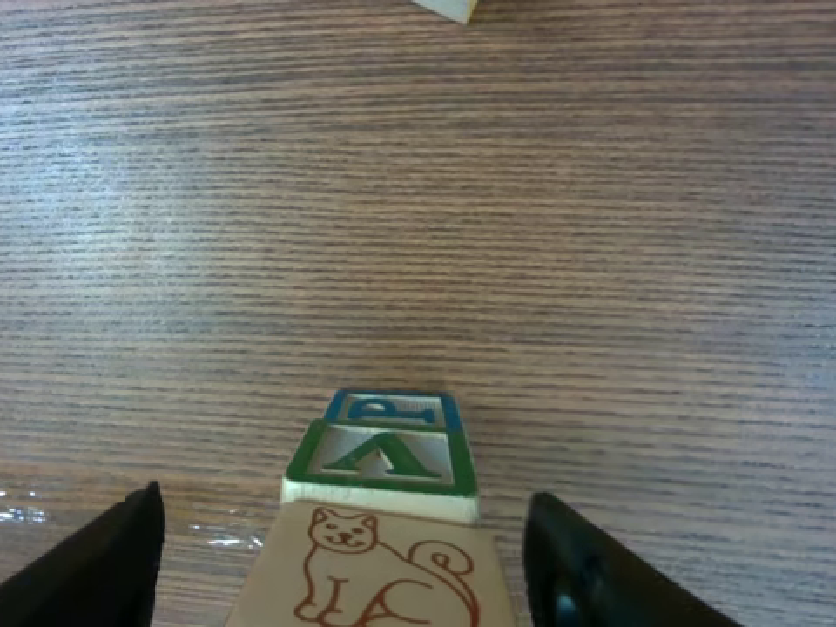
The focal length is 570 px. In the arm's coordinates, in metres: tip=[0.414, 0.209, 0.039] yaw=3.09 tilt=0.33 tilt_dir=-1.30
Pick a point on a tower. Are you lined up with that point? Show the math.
Tower: at (382, 469)
Going straight down, the gripper lands at: (341, 519)
Offset right in the picture ≈ 0.007 m
Offset up in the picture ≈ 0.009 m
Picture right, in the arm's axes = (cos(yaw), sin(yaw)) = (cos(3.09), sin(3.09)) = (-0.999, 0.052)
Picture up, in the arm's axes = (-sin(yaw), cos(yaw)) = (-0.052, -0.999)
Move = offset right × picture right + offset up × picture up = 0.007 × (-0.999, 0.052) + 0.009 × (-0.052, -0.999) = (-0.007, -0.009) m
Target = tip + move = (0.414, 0.209) + (-0.007, -0.009) = (0.407, 0.200) m
Length of the move = √((-0.007)² + (-0.009)²) = 0.011 m
Lined up (within 0.02 m)? 0.011 < 0.02, so yes
